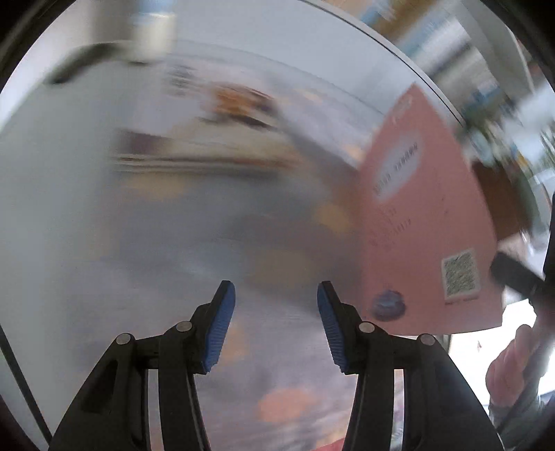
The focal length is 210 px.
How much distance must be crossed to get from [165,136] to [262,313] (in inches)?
6.74

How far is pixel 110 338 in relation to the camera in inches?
4.32

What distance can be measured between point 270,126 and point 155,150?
0.118m

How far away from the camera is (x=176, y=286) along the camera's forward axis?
0.147m

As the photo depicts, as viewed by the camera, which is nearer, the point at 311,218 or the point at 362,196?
the point at 311,218

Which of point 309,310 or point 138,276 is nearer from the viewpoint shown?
point 138,276

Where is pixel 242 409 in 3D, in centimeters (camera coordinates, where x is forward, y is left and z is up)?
(12.9, 2.7, -14.6)

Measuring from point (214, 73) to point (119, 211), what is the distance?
20.8cm

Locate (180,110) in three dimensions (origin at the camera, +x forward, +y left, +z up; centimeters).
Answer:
(16.9, 9.2, 11.8)

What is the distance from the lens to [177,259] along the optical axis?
154mm

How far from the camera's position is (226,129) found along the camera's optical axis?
181mm

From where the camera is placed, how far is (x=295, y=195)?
0.733 ft

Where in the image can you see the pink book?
(416, 226)

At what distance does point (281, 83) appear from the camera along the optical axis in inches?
12.47

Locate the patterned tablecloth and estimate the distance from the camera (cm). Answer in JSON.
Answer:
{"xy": [277, 381], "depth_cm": 14.9}

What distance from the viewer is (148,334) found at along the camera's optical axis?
0.126 metres

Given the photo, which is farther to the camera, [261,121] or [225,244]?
[261,121]

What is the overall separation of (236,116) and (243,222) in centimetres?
10.9

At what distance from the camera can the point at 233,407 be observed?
0.127 metres
